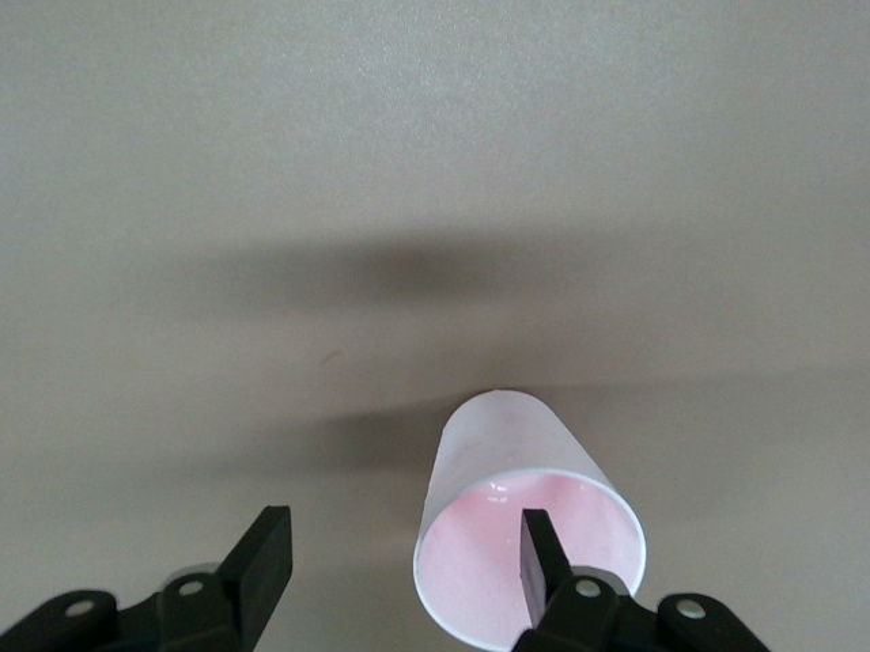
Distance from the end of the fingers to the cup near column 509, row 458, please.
4.0 centimetres
